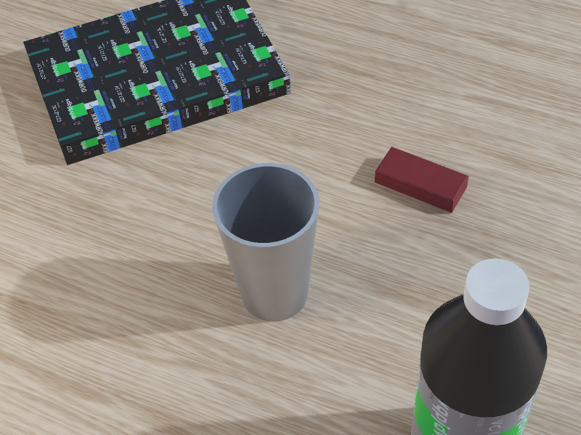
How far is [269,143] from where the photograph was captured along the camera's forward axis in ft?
2.616

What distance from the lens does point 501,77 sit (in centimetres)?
83.1

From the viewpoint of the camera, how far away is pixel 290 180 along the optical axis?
653mm

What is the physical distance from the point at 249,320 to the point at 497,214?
7.93 inches

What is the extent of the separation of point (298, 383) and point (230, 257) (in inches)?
3.82

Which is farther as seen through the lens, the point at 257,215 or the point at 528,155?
the point at 528,155

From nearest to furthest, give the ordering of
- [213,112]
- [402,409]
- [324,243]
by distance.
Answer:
[402,409]
[324,243]
[213,112]

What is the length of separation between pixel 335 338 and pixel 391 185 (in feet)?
0.448

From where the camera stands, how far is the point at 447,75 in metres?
0.836

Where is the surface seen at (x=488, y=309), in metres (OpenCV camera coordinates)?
(0.093, 0.043, 0.475)

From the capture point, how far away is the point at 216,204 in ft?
2.073

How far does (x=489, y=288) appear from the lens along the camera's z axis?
48.2 centimetres

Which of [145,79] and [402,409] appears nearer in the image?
[402,409]

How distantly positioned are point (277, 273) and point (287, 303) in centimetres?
4.5

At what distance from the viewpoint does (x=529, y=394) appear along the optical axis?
0.522m

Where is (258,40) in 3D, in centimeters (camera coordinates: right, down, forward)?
(-2.7, -14.7, 83.9)

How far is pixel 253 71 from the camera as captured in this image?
81.7cm

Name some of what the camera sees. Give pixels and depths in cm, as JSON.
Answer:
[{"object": "block", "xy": [421, 179], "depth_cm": 74.9}, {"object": "bottle", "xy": [481, 357], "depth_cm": 49.9}]
